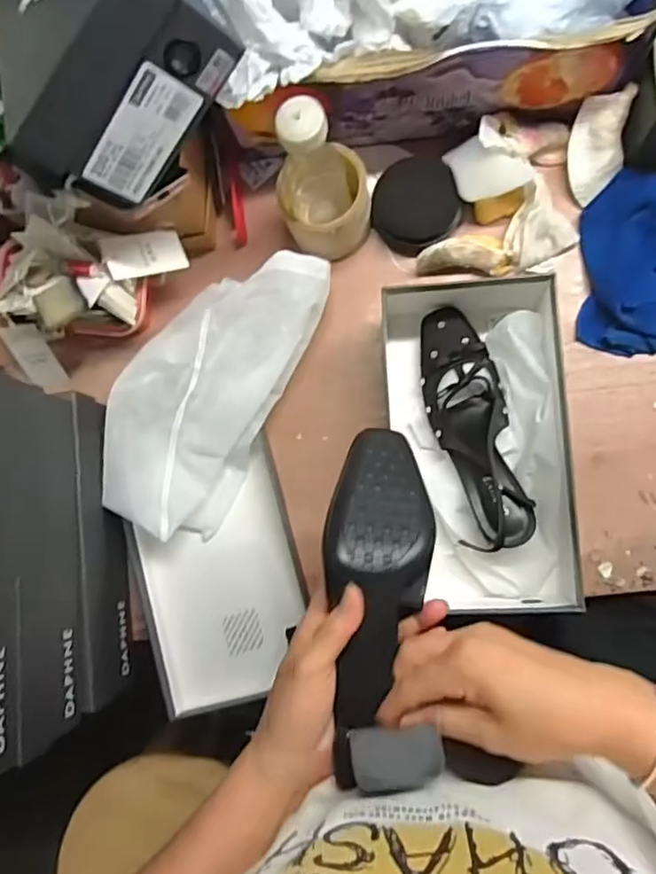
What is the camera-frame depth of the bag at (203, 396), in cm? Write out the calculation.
Opposite edges: (286, 250), (149, 533)
Physical size parallel to the image plane ≈ 32.0 cm
Size in pixels = sqrt((286 - 149)^2 + (533 - 250)^2) = 314 px
Focal length ≈ 610 px
Depth = focal length * physical size / size in pixels = 610 * 32.0 / 314 = 62.2 cm
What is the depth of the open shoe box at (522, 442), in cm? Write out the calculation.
Opposite edges: (465, 282), (495, 613)
Physical size parallel to the image plane ≈ 31.6 cm
Size in pixels = sqrt((495 - 465)^2 + (613 - 282)^2) = 332 px
Depth = focal length * physical size / size in pixels = 610 * 31.6 / 332 = 58.1 cm
